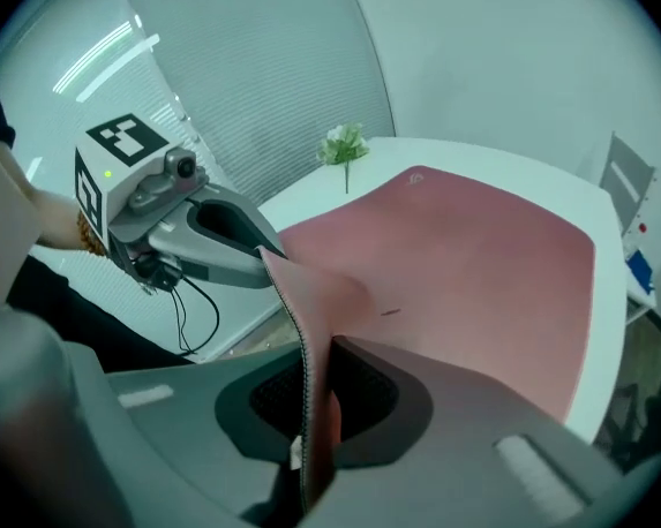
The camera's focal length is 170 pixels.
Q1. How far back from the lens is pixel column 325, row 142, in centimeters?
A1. 49 cm

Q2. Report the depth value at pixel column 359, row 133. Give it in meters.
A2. 0.46 m

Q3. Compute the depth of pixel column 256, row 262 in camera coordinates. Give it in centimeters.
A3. 12 cm

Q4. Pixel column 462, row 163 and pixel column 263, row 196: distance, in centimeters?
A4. 77 cm

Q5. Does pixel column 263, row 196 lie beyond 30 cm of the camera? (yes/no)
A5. Yes

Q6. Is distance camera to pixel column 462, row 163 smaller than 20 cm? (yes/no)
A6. No

